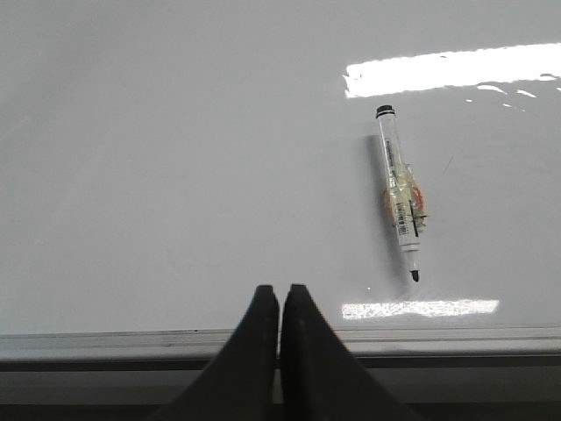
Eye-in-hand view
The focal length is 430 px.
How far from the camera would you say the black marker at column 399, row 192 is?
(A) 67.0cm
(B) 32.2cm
B
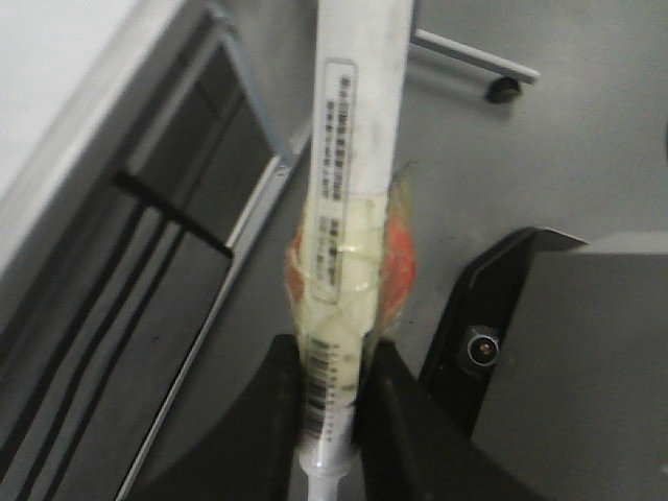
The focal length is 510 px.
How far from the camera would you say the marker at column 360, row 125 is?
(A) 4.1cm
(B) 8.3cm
B
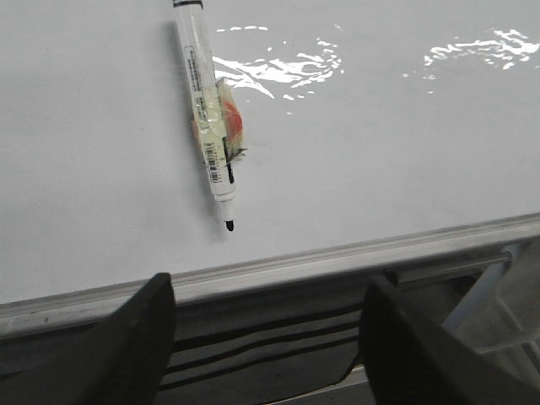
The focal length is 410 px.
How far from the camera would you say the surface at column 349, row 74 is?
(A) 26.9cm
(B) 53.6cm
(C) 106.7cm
A
